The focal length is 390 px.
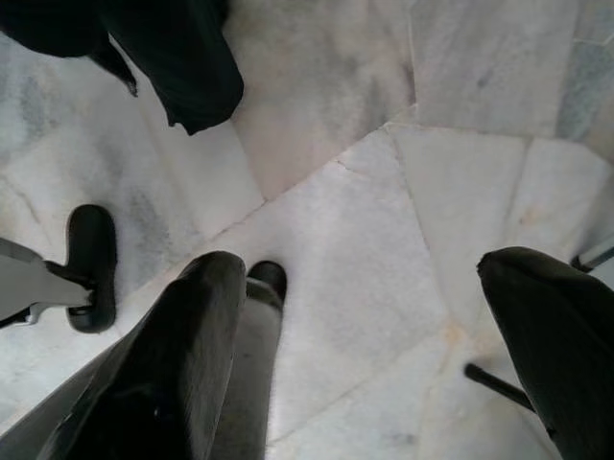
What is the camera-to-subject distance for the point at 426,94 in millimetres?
607

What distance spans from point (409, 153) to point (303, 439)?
0.500m

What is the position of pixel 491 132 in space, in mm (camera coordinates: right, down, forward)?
(293, -143, 617)

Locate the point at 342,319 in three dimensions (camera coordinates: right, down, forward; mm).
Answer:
(53, 158, 619)

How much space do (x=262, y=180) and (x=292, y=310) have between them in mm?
211

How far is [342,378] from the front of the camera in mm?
626

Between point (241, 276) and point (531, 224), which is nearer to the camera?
point (241, 276)

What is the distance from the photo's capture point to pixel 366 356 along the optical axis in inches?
24.65

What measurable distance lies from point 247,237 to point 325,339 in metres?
0.209

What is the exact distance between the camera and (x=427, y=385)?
637 millimetres

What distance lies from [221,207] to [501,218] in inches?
17.82

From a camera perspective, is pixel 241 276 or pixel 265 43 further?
pixel 265 43

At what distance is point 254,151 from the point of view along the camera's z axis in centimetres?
59.6

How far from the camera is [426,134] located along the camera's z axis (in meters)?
0.610

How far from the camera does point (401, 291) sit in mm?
622

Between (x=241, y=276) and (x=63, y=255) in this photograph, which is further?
(x=63, y=255)

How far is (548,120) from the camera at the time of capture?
62.2 centimetres

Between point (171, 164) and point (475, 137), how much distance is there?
482 mm

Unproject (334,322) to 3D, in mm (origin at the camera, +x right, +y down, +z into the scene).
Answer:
(40, 162, 619)

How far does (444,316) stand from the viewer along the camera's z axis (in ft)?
2.066

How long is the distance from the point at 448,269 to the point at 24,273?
1.885 ft
